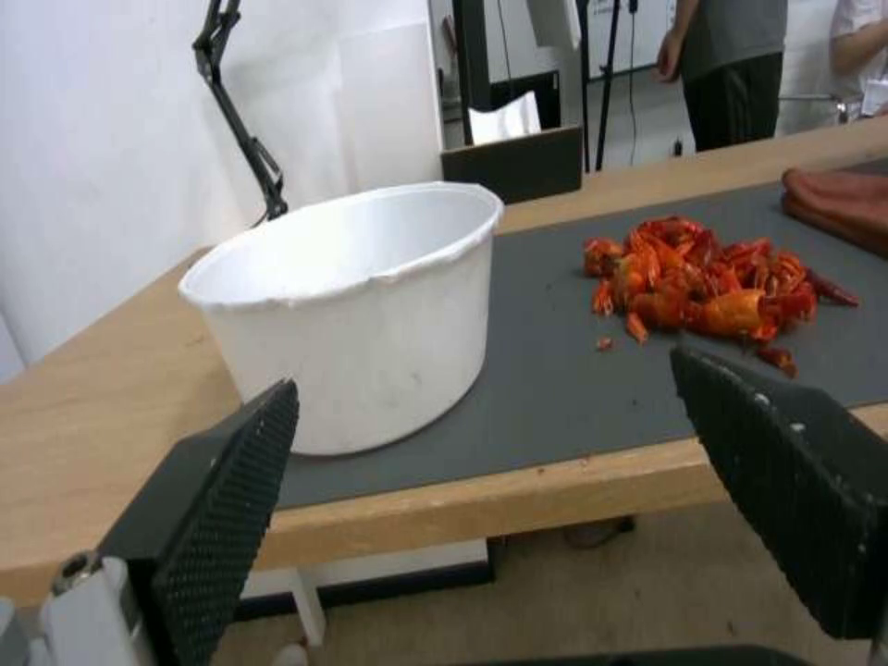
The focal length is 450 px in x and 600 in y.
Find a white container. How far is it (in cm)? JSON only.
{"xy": [356, 309], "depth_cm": 24.7}
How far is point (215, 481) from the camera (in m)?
0.077
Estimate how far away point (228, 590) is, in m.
0.079
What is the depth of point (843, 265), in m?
0.408
